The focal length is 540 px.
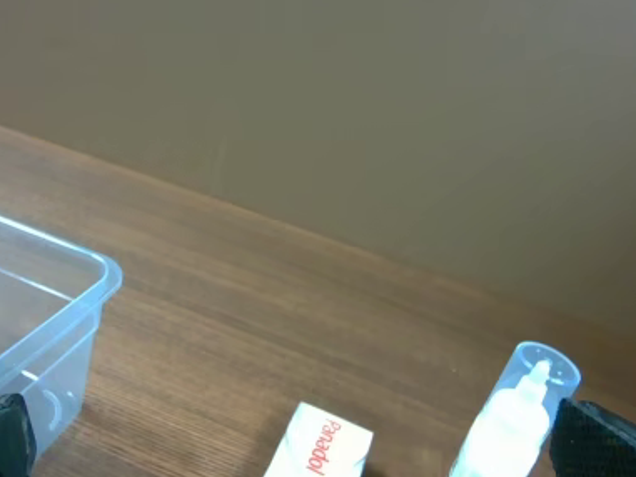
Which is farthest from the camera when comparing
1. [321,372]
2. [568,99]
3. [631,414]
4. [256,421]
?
[568,99]

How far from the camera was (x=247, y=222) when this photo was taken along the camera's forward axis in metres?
0.626

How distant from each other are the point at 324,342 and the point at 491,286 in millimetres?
258

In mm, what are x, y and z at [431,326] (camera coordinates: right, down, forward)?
(110, 85, 531)

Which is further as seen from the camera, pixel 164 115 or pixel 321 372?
pixel 164 115

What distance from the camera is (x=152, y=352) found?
390 mm

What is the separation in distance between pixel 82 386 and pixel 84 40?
1.489ft

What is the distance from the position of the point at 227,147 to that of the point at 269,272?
174mm

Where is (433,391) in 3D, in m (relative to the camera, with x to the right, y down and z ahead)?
(0.093, 0.123, 0.443)

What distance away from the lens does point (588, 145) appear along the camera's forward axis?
544mm

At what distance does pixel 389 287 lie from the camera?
57.7 cm

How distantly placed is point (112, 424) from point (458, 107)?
1.410ft

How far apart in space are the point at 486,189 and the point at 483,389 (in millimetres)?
222

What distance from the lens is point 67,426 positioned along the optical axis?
313 mm

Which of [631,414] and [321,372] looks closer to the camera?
[321,372]

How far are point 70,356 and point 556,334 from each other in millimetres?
498

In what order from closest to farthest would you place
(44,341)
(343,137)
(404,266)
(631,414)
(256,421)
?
(44,341)
(256,421)
(631,414)
(343,137)
(404,266)

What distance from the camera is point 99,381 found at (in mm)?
353

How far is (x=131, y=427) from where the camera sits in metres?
0.326

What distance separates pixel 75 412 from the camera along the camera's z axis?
1.050 ft

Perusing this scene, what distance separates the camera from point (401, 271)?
622 mm

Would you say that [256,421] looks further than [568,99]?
No

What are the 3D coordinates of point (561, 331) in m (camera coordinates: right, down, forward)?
(0.264, 0.100, 0.594)
